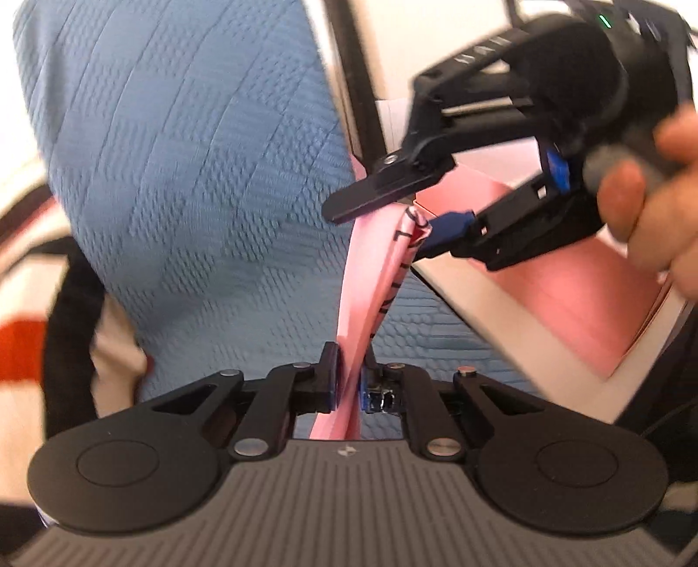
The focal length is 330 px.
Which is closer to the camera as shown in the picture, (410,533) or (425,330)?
(410,533)

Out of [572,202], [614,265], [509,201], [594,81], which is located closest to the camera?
[594,81]

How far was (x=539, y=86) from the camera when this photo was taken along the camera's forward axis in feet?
0.297

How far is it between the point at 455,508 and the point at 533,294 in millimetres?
326

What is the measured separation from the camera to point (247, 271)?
1.357ft

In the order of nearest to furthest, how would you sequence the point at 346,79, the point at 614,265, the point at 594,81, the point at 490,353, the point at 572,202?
the point at 594,81 < the point at 572,202 < the point at 614,265 < the point at 490,353 < the point at 346,79

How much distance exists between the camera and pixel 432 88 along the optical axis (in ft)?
0.318

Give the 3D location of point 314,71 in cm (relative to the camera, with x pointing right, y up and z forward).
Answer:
(-4.2, 22.2, 32.4)

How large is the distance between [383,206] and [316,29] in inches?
11.91

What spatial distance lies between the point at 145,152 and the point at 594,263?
0.465 meters

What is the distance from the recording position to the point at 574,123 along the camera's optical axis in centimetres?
9.6

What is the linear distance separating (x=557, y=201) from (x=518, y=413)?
0.101 metres

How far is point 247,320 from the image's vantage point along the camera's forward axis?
393 millimetres

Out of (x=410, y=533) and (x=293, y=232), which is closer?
(x=410, y=533)

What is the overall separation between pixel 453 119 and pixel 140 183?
0.337 metres

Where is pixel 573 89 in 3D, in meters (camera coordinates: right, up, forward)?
(0.080, 0.064, 0.085)

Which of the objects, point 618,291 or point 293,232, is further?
point 293,232

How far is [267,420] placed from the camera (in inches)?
2.63

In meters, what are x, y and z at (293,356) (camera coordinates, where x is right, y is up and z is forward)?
(-0.062, -0.096, 0.340)

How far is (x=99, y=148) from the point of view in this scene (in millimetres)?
261

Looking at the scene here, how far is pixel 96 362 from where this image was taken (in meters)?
0.271

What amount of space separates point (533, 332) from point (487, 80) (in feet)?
0.925

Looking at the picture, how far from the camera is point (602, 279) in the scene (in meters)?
0.234
